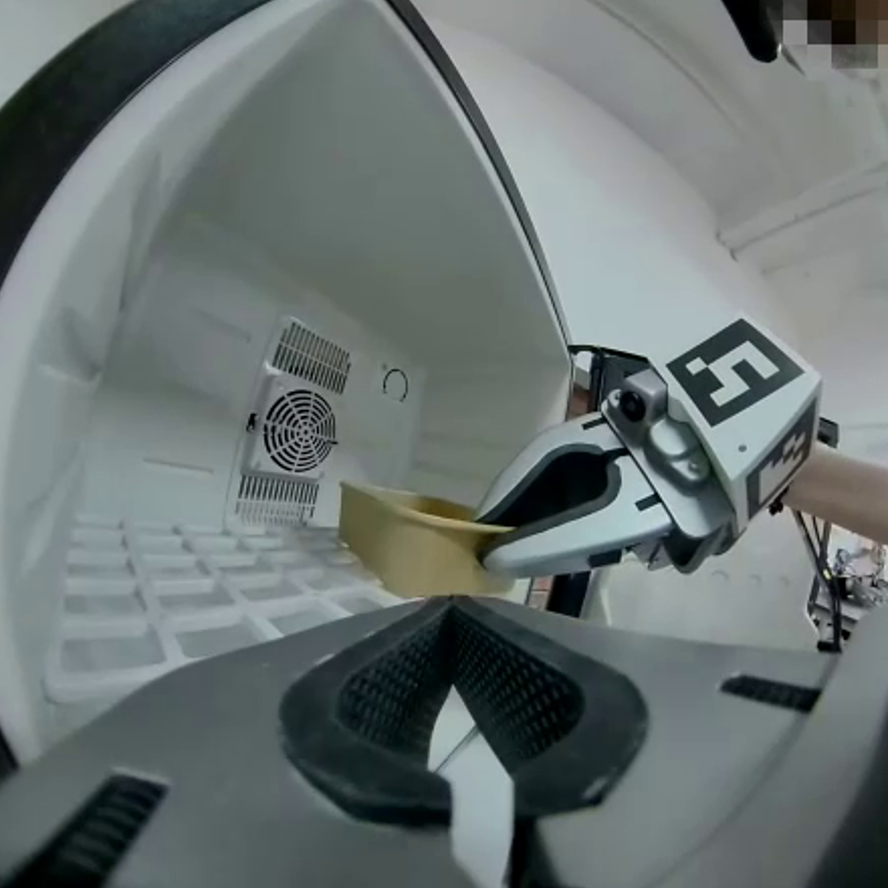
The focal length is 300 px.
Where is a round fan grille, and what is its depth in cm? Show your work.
Position in the image: (299, 422)
Edge pixels: (298, 390), (298, 471)
Size in pixels = 471 - 390 = 81 px
True size ~ 7.9 cm
Distance = focal length * true size / size in pixels = 300 * 7.9 / 81 = 29.3 cm
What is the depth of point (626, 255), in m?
0.923
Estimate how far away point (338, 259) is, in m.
0.225
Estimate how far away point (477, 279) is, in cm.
22.4
